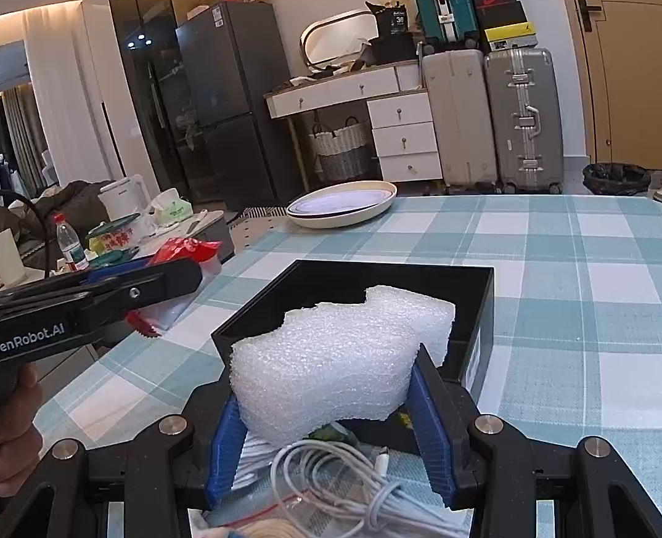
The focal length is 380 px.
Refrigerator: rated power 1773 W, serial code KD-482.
<question>So how far away from us is the packet located at (182,249) in this picture? In feet, please. Answer in JSON.</question>
<answer>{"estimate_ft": 0.6}</answer>
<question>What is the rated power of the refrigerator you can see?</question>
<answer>The refrigerator's rated power is 1773 W.</answer>
<question>Find the depth of the white foam block located at (337,364). In feet, please. Answer in JSON.</question>
<answer>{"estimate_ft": 0.3}</answer>
<question>What is the true 3D distance from the white foam block located at (337,364) to the packet located at (182,249)? In feet, please. Answer in JSON.</question>
<answer>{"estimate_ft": 0.4}</answer>
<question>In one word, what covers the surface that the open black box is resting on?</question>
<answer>Tablecloth</answer>
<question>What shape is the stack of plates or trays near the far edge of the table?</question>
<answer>Round or oval</answer>
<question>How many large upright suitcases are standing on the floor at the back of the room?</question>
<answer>There are two large upright suitcases standing on the floor.</answer>
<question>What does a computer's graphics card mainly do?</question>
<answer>A graphics card mainly processes and renders images for display on a screen.</answer>
